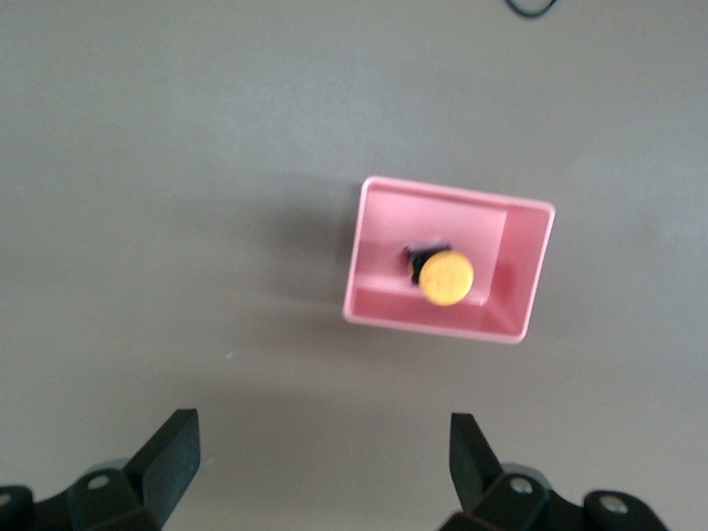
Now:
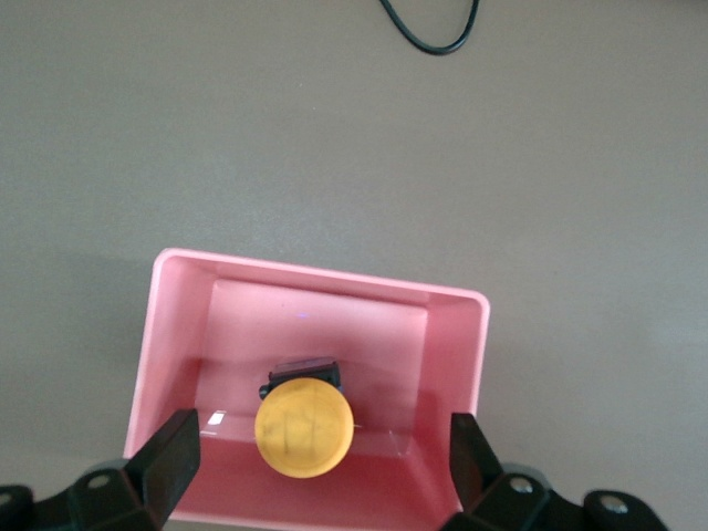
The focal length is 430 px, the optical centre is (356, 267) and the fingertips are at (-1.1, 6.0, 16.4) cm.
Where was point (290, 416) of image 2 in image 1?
[441, 271]
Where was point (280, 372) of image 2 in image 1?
[416, 249]
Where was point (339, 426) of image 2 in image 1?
[465, 278]
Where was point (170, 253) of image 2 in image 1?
[371, 180]
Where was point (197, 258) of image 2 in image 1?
[379, 181]
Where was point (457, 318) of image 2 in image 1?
[530, 219]
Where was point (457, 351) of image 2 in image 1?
[529, 239]
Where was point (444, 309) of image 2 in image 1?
[520, 213]
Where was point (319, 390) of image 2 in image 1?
[457, 258]
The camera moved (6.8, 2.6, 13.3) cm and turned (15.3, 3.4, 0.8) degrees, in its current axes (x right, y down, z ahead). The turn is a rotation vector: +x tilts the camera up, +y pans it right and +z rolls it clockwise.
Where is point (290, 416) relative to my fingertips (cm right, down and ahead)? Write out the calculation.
Same point in image 1: (441, 271)
Lens distortion: small
Without the rotation = (441, 271) rotated by (-15.3, -3.4, -0.8) degrees = (418, 387)
Shift in x = 418 - 290 = 128 px
Pixels from centre = 418 - 356 = 62 px
Depth = (focal length * move right - pixels from centre * move ahead) / shift = (430 * 6.8 - 62 * 13.3) / 128 = (2924 - 824.6) / 128 = 2099.4 / 128 = 16.4 cm
Right of the camera = (x - centre x) * depth / focal length = (290 - 356) * 16.4 / 430 = -2.5 cm
Down from the camera = (y - centre y) * depth / focal length = (416 - 267) * 16.4 / 430 = 5.7 cm
Offset = (right, down, depth) - fingertips = (-2.5, 5.7, 16.4) - (-1.1, 6.0, 16.4) = (-1.4, -0.3, 0.0) cm
Is that point where the fingertips would close? yes
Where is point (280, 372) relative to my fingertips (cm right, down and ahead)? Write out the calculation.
Same point in image 1: (416, 249)
Lens distortion: small
Without the rotation = (416, 249) rotated by (-15.3, -3.4, -0.8) degrees = (392, 365)
Shift in x = 392 - 280 = 112 px
Pixels from centre = 392 - 356 = 36 px
Depth = (focal length * move right - pixels from centre * move ahead) / shift = (430 * 6.8 - 36 * 13.3) / 112 = (2924 - 478.8) / 112 = 2445.2 / 112 = 21.8 cm
Right of the camera = (x - centre x) * depth / focal length = (280 - 356) * 21.8 / 430 = -3.9 cm
Down from the camera = (y - centre y) * depth / focal length = (372 - 267) * 21.8 / 430 = 5.3 cm
Offset = (right, down, depth) - fingertips = (-3.9, 5.3, 21.8) - (-1.1, 6.0, 16.4) = (-2.8, -0.7, 5.4) cm
Is that point where the fingertips would close? no
